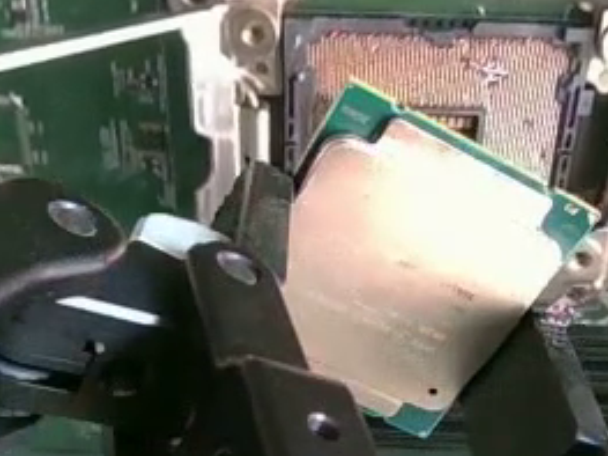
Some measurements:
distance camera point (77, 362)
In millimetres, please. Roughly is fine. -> 103
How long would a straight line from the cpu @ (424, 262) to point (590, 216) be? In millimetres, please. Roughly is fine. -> 27
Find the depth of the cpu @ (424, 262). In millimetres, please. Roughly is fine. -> 148
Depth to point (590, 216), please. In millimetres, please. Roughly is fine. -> 143
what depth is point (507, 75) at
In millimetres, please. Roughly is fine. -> 182
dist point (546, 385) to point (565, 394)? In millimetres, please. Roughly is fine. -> 6
